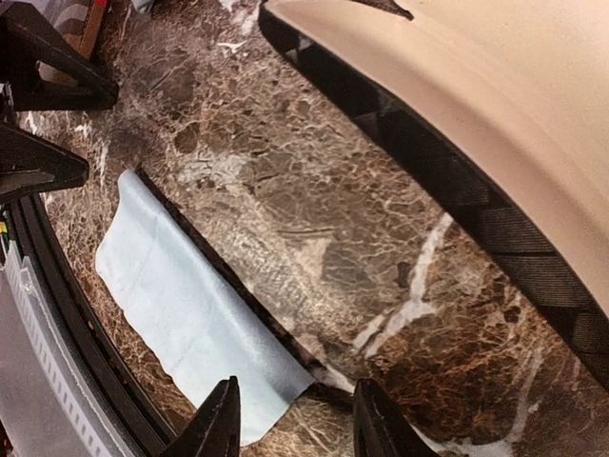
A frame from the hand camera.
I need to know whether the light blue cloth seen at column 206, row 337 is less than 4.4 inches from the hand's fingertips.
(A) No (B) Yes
B
